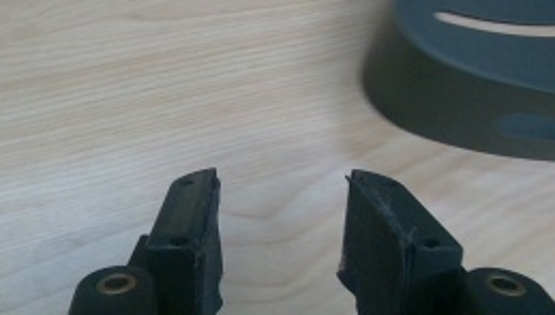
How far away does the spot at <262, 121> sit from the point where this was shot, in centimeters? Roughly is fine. Looks like 18 centimeters.
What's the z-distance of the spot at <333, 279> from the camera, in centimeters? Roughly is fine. Close to 16 centimeters.
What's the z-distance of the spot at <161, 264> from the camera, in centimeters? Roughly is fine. Estimated at 7 centimeters.
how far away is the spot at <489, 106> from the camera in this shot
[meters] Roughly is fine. 0.19 meters, roughly.
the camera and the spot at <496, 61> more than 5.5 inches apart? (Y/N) Y
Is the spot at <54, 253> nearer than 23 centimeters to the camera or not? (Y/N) Y
